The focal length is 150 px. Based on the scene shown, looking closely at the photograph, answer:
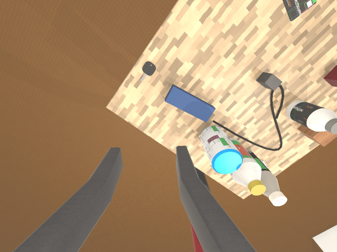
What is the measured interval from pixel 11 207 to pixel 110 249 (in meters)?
1.183

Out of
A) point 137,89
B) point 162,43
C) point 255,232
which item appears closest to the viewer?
point 162,43

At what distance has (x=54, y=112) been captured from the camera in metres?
1.160

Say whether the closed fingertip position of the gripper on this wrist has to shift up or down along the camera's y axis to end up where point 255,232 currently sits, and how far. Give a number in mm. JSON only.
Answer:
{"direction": "down", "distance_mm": 1259}

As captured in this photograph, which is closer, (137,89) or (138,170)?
(137,89)

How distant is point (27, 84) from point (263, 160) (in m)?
1.459

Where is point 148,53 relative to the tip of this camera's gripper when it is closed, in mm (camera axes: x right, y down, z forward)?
(-31, -182, 241)

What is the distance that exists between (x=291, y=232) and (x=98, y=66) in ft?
8.991

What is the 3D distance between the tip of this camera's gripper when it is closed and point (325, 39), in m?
0.482

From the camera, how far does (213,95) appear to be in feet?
1.269

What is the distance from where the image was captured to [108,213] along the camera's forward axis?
164.4cm

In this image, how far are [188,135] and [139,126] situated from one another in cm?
13.9

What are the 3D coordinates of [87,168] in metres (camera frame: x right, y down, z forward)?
(-0.730, 0.385, 1.390)

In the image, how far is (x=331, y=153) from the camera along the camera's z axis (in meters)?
1.396

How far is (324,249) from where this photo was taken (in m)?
1.809

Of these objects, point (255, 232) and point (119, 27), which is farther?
point (255, 232)

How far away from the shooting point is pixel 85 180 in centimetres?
144.6

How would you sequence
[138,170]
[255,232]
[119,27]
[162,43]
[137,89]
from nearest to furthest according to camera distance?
[162,43] < [137,89] < [119,27] < [138,170] < [255,232]

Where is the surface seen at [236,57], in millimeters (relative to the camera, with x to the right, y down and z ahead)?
(155, -157, 352)

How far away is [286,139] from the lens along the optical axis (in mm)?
448

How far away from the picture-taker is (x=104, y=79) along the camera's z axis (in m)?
1.071

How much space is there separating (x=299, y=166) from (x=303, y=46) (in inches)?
60.65

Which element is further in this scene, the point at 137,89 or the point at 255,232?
the point at 255,232

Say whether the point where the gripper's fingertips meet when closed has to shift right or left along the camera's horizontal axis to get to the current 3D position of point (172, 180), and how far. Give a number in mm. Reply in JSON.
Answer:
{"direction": "right", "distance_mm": 46}

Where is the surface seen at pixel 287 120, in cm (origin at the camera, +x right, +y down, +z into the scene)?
(32.5, -1.6, 42.2)

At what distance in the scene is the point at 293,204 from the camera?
1.670m

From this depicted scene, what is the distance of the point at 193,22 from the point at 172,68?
0.099 m
